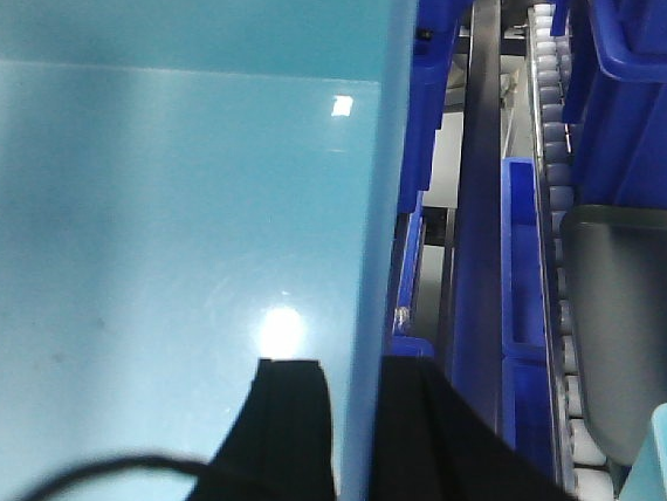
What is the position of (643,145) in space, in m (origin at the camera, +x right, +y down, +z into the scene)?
(0.268, -0.091, 0.501)

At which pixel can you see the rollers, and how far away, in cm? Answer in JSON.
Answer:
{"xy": [557, 156], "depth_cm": 64.1}

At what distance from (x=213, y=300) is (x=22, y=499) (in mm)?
96

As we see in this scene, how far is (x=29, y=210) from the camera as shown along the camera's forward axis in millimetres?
219

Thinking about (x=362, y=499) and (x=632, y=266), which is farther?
(x=632, y=266)

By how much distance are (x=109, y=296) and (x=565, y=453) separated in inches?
14.51

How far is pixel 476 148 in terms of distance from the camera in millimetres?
627

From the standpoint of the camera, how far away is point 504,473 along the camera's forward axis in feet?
0.25

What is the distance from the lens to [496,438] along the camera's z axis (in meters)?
0.09

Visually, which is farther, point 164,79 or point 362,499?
point 164,79

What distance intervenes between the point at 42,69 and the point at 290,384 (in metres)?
0.20

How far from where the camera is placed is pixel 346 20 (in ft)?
0.66

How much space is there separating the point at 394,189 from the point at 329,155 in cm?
11.1

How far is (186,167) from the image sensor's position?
0.21 metres

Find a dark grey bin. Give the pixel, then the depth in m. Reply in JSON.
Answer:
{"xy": [640, 318], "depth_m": 0.485}

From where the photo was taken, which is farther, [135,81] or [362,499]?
[135,81]

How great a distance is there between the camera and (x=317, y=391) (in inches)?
3.82

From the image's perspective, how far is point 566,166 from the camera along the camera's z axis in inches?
24.65

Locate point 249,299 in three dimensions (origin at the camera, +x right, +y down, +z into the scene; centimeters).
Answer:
(-3.0, 1.7, 20.9)
